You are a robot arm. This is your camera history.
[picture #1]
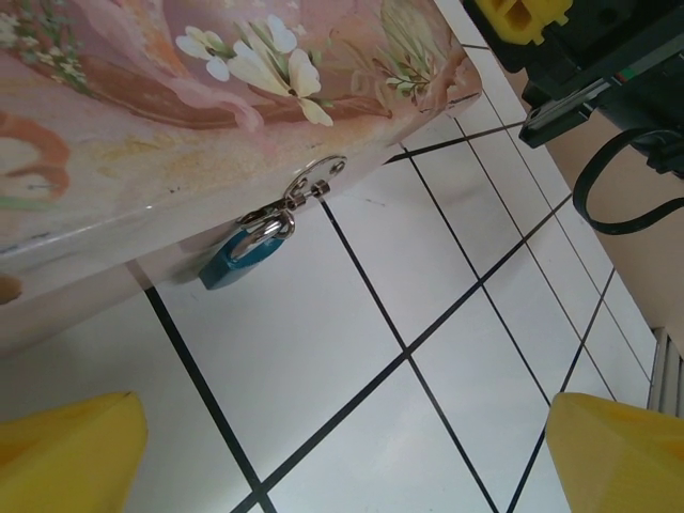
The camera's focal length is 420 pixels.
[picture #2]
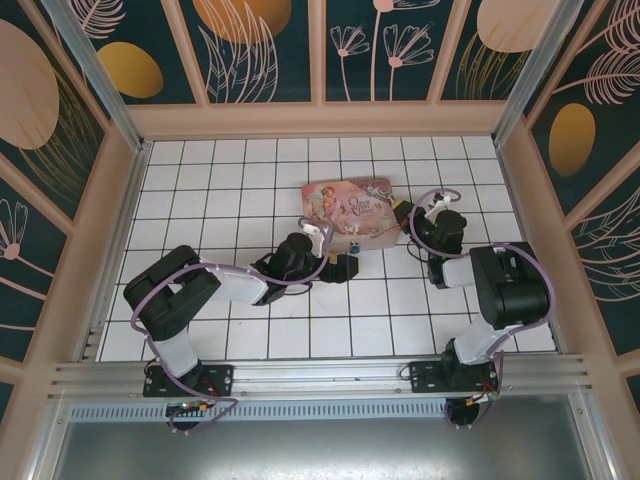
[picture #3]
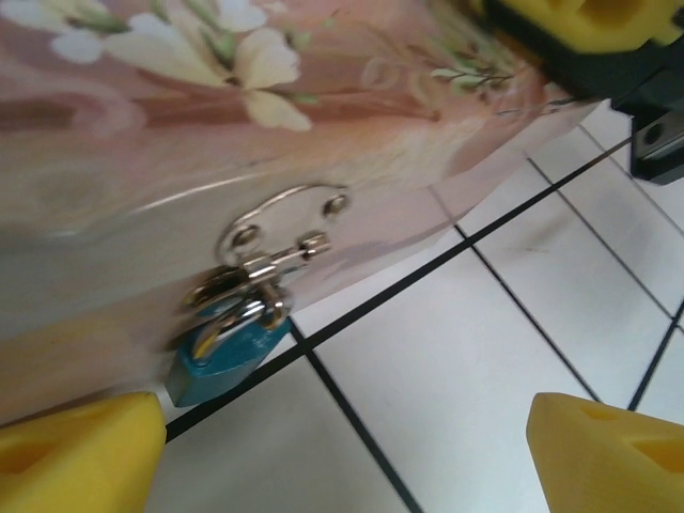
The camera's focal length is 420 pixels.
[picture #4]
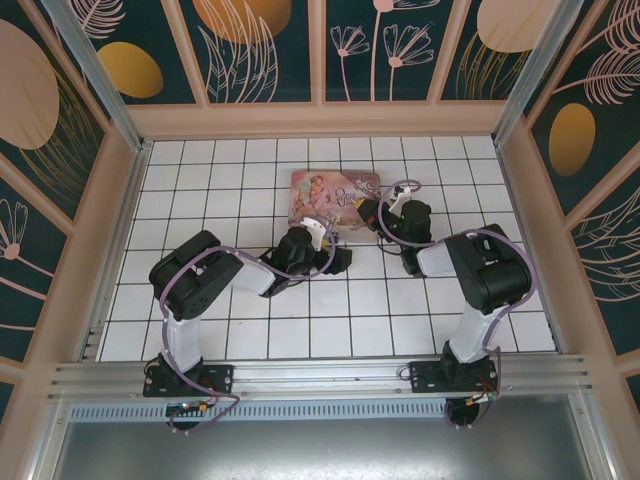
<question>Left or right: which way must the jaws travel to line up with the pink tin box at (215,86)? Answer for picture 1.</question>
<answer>From what I can see, left.</answer>
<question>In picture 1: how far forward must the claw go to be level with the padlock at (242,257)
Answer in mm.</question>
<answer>About 51 mm.</answer>
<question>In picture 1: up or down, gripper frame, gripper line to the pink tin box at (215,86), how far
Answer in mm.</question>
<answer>Target offset 66 mm up.</answer>
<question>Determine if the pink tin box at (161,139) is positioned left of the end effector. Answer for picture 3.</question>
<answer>yes</answer>
